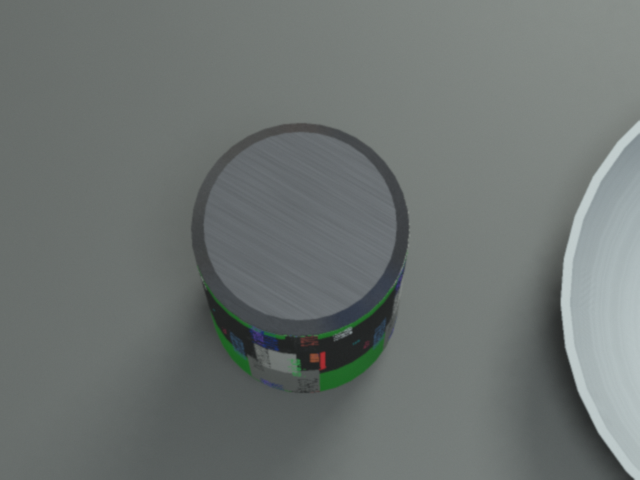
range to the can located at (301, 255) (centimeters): 65.0
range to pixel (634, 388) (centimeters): 74.7
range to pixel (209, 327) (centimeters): 76.9
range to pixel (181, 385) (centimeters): 76.4
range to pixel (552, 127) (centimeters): 78.4
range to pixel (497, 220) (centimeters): 77.7
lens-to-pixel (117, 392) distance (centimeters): 76.4
